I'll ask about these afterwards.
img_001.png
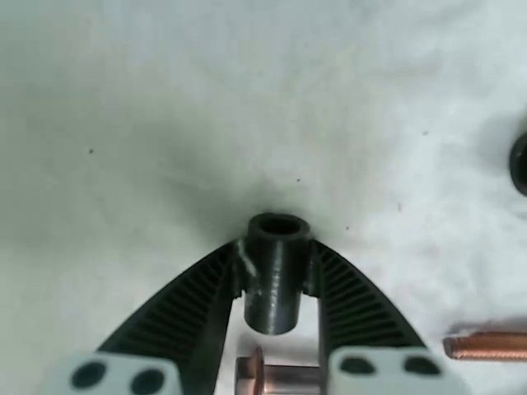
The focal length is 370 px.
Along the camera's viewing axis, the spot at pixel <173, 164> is 12 cm out.
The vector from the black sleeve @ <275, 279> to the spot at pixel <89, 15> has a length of 9 cm.
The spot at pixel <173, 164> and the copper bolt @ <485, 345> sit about 12 cm from each other.
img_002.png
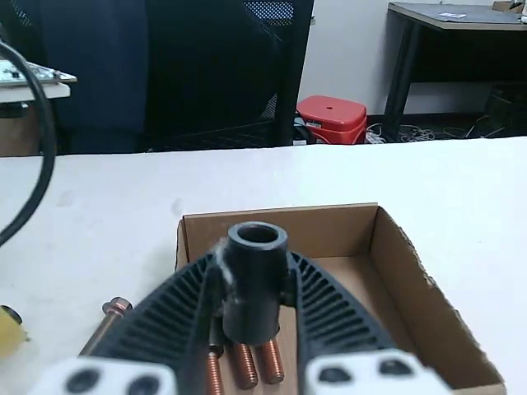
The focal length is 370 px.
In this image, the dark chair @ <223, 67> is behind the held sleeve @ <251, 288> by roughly 43 cm.
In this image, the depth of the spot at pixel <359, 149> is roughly 46 cm.
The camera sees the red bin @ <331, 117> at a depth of 123 cm.
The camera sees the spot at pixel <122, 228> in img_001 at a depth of 13 cm.
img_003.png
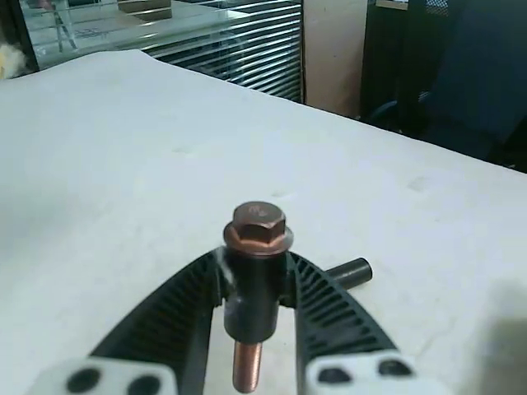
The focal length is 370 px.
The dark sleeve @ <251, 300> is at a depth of 12 cm.
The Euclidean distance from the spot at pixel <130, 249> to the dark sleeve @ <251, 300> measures 20 cm.
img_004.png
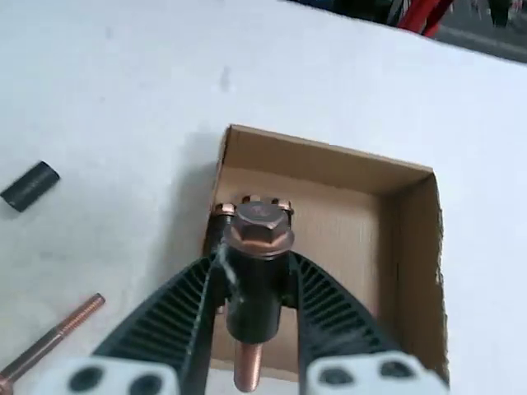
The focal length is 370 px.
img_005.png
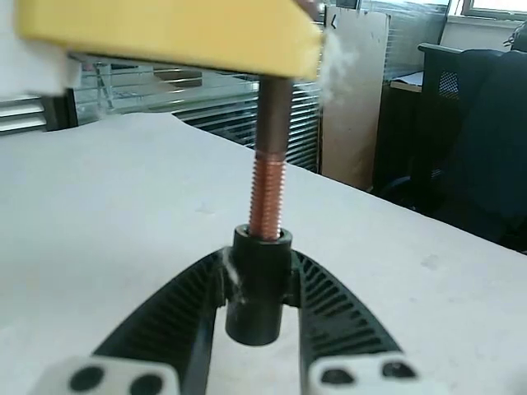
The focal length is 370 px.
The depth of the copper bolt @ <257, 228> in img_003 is 11 cm.
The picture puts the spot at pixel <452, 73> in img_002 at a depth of 170 cm.
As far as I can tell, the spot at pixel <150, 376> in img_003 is 7 cm from the camera.
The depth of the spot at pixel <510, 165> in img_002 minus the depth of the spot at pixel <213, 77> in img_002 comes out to -13 cm.
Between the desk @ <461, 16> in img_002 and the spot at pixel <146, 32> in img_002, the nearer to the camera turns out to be the spot at pixel <146, 32> in img_002.
